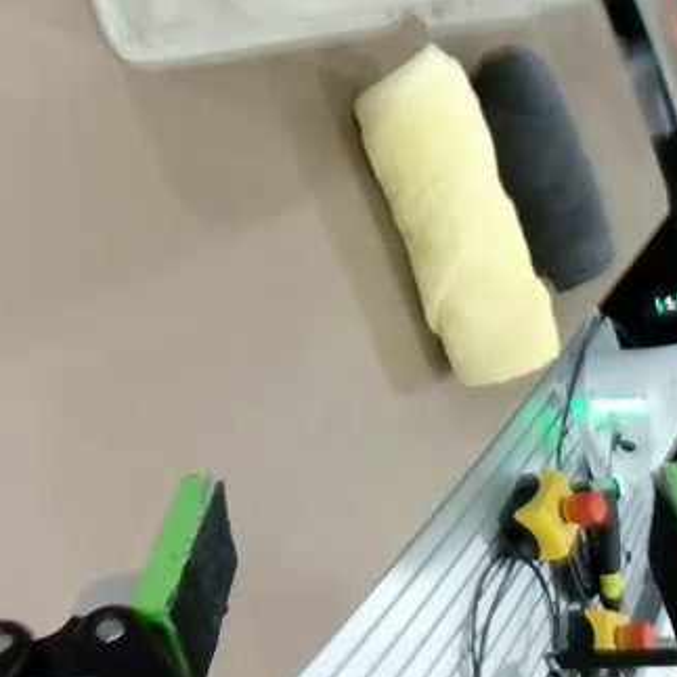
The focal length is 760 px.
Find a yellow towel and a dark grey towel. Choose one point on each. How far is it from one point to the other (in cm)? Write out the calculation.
Yellow towel: at (424, 130), depth ≈ 47.1 cm
Dark grey towel: at (546, 170), depth ≈ 60.8 cm
Gap in the image plane ≈ 9.8 cm
Depth gap = 60.8 - 47.1 = 13.7 cm
Straight-line distance = √(gap in the image plane² + depth gap²) = √(9.8² + 13.7²) = 16.8 cm
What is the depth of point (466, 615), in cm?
72.5
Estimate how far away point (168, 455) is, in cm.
32.8
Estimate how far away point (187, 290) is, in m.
0.358
